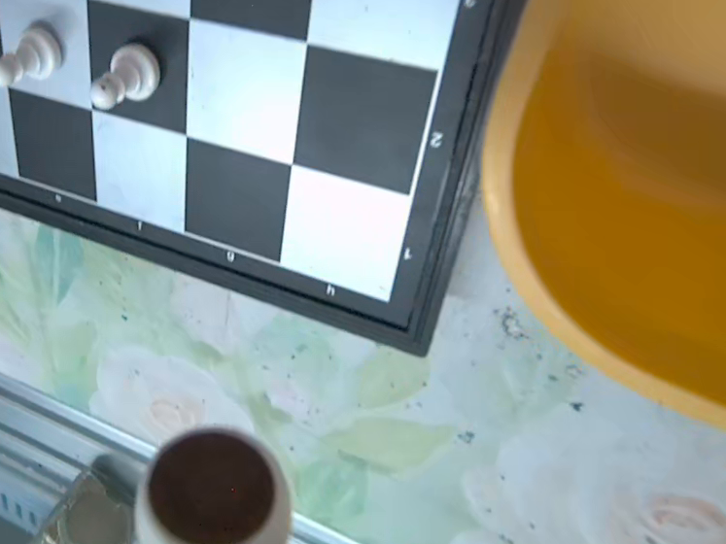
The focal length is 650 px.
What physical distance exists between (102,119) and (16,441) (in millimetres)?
239

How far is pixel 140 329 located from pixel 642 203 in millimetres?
196

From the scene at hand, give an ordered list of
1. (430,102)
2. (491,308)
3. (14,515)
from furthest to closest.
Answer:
(14,515) → (491,308) → (430,102)

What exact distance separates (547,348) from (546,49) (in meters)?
0.130

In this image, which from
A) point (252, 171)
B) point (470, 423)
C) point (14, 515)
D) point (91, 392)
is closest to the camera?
point (252, 171)

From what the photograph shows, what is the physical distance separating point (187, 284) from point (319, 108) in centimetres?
10.6

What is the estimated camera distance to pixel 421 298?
20.6 cm

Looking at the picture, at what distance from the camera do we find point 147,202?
214 mm

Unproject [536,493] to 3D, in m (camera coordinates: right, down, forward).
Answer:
(0.058, 0.073, 0.266)

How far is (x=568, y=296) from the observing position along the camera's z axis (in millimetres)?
146

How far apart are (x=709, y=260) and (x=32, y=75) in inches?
7.67

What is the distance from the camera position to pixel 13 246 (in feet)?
0.895

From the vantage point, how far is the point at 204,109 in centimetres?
19.0

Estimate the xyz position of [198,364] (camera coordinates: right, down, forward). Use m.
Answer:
(-0.073, 0.038, 0.280)

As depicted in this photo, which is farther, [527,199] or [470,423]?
[470,423]

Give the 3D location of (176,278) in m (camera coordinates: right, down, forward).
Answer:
(-0.077, 0.003, 0.256)

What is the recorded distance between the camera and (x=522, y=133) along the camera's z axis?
0.132 metres

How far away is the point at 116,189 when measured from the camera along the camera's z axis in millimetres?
215

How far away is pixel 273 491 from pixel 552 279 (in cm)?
8.2

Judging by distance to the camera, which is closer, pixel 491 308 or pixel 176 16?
pixel 176 16

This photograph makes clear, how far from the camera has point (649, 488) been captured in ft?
0.825

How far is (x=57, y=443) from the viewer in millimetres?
344
